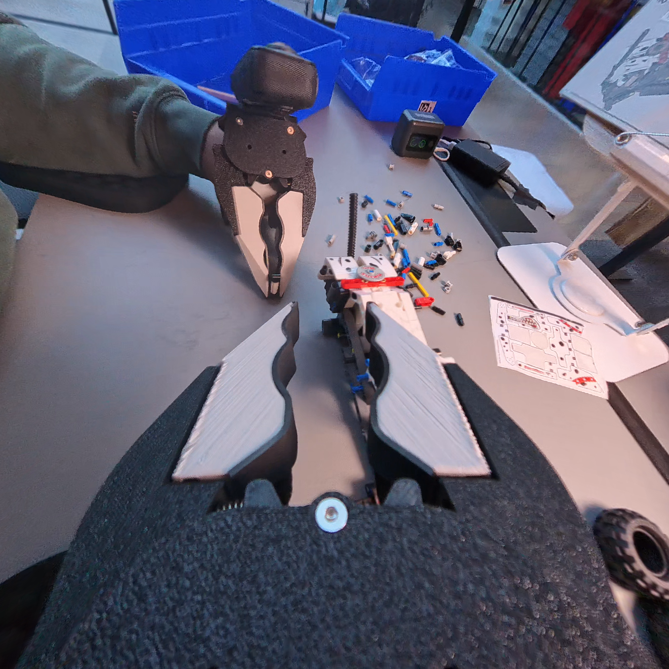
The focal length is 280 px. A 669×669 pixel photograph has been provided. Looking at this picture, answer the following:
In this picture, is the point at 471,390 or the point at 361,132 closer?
the point at 471,390

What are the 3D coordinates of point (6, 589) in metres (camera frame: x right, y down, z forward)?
(-0.168, 0.131, 0.144)

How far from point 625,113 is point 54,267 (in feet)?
1.933

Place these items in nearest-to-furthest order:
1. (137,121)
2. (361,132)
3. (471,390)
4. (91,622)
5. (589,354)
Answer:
(91,622) → (471,390) → (137,121) → (589,354) → (361,132)

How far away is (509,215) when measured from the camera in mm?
492

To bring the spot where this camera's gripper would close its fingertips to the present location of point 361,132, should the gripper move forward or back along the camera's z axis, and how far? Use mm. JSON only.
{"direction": "forward", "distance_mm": 389}

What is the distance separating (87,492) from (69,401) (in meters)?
0.068

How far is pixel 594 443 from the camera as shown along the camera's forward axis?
283mm

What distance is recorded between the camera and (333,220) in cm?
38.4

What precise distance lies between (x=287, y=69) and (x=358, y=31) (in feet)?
2.116

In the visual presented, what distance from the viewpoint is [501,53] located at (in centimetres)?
408.6

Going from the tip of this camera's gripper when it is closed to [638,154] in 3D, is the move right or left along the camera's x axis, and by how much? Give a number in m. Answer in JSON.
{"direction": "right", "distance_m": 0.299}

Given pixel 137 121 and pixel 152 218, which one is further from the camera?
pixel 152 218

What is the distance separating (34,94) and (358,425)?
1.406ft

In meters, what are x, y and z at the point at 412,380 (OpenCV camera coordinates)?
(0.024, 0.014, 0.088)

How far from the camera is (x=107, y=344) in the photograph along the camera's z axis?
0.235 meters

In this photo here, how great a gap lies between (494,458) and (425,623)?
0.124ft

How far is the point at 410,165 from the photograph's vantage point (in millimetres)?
512

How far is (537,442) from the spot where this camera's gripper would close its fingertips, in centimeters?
25.7

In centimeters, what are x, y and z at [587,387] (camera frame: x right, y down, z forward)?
(28.7, 6.0, 31.8)

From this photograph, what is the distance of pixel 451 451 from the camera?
2.64 inches

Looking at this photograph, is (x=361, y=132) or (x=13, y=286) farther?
(x=361, y=132)

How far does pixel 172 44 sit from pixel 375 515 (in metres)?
0.664

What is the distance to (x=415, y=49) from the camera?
2.172 feet

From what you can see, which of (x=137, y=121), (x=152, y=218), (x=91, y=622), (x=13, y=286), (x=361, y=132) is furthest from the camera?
(x=361, y=132)

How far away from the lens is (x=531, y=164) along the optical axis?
1240 mm

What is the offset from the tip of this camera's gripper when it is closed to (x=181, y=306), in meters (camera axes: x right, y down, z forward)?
(-0.146, -0.013, 0.116)
